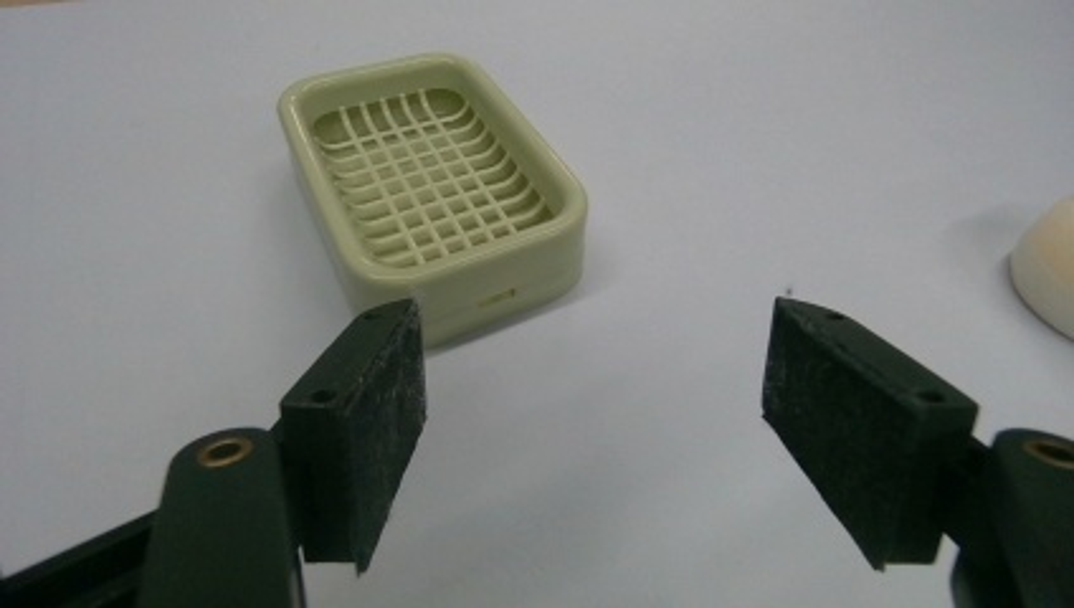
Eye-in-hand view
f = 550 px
Can you estimate how wide the dish seen at (431, 191) actually is? Report lengths in millimeters.
85 millimeters.
What's the 3D distance the soap seen at (1044, 267) to the dish seen at (431, 191)? Report lengths in millimeters.
229 millimeters.
Give me the range from the camera to the soap seen at (1044, 267). Report lengths in millimeters.
201 millimeters.
